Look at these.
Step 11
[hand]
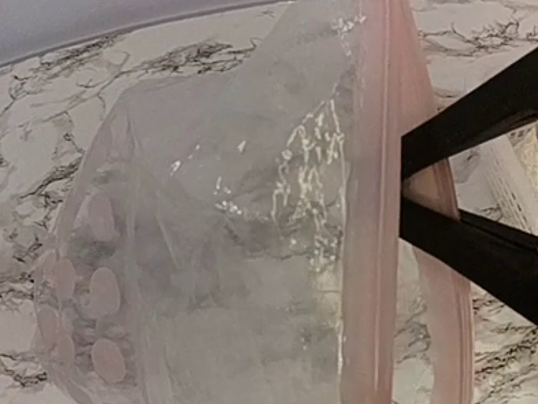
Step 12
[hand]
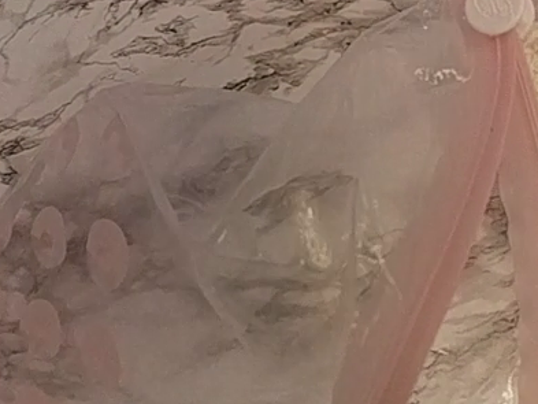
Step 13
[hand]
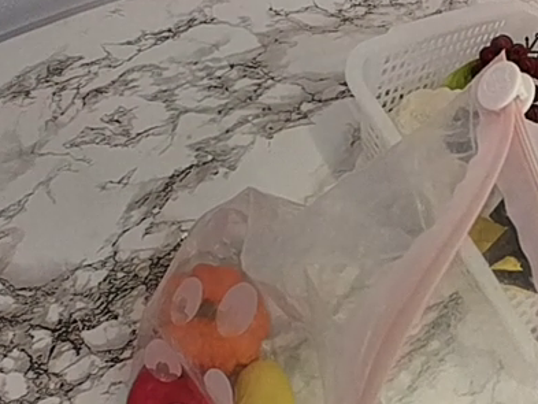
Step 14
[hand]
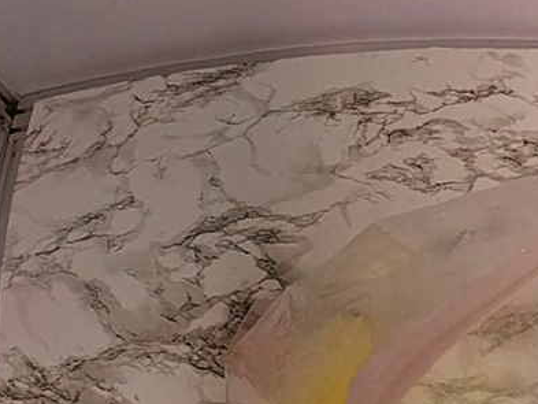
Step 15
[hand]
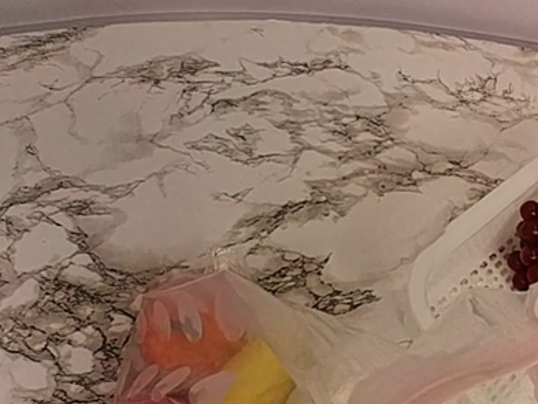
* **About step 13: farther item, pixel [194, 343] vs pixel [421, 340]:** pixel [421, 340]
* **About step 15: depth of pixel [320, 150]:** 440 mm
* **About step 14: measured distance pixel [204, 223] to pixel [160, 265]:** 58 mm
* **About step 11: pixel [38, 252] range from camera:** 405 mm
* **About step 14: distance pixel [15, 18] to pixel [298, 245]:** 410 mm
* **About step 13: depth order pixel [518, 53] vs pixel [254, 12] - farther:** pixel [254, 12]
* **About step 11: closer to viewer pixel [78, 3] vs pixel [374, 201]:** pixel [374, 201]
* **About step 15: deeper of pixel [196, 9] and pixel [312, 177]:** pixel [196, 9]
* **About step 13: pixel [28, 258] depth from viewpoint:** 352 mm
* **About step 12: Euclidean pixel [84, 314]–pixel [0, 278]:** 80 mm
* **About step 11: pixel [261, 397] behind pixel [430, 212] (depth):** 206 mm
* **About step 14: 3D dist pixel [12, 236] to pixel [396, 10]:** 496 mm
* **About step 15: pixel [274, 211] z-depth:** 407 mm
